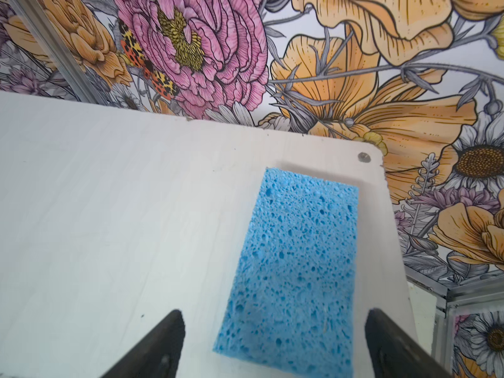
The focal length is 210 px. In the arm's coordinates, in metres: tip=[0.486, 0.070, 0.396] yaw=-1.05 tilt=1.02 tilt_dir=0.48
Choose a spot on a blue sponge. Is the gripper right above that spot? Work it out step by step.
Blue sponge: pixel (286, 328)
Spot straight below the gripper: (269, 325)
Error right in the picture ≈ 0.009 m
Error up in the picture ≈ -0.002 m
Picture right, in the arm's axes = (cos(yaw), sin(yaw)) = (cos(-1.05), sin(-1.05)) = (0.498, -0.867)
Picture up, in the arm's axes = (-sin(yaw), cos(yaw)) = (0.867, 0.498)
Move = error right × picture right + error up × picture up = 0.009 × (0.498, -0.867) + (-0.002) × (0.867, 0.498) = (0.003, -0.009) m
Goal = tip + move = (0.486, 0.070) + (0.003, -0.009) = (0.489, 0.061) m
Length of the move = √(0.003² + (-0.009)²) = 0.009 m
Lined up (within 0.02 m)? 0.009 < 0.02, so yes
